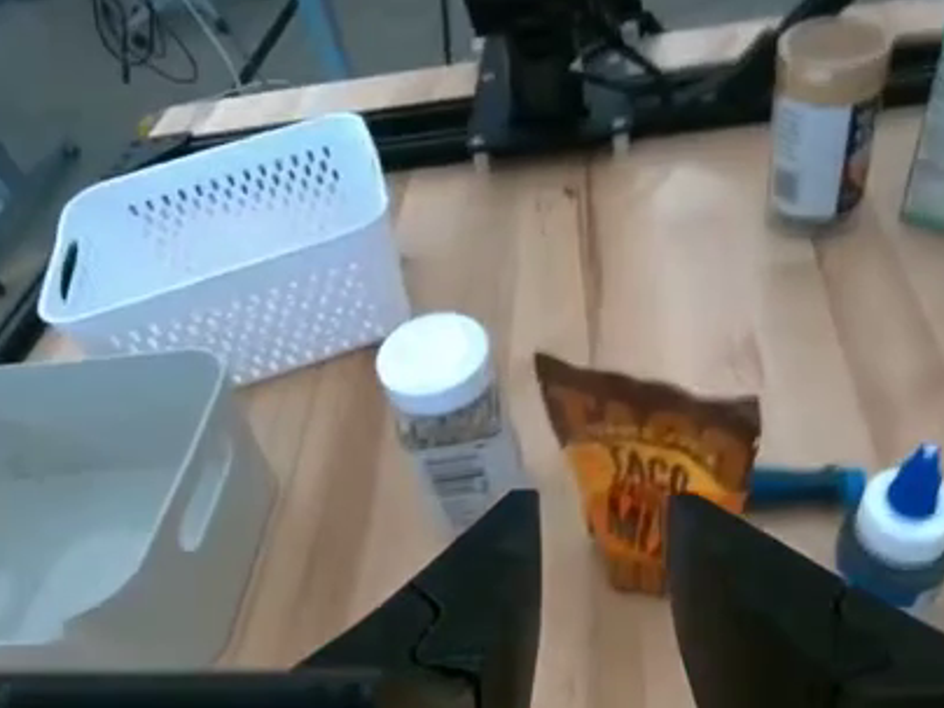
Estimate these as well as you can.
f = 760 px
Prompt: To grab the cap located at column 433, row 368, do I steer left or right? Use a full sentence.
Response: To center on the cap located at column 433, row 368, the arm must translate left.

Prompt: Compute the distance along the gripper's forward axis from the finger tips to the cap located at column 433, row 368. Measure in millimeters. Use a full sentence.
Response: In the pointing direction, the distance still to close between the jaws and the cap located at column 433, row 368 is 181mm.

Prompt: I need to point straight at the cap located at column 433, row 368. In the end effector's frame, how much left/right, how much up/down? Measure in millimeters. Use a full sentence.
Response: The alignment correction needed for the cap located at column 433, row 368 in the gripper frame is 50mm left and 33mm down.

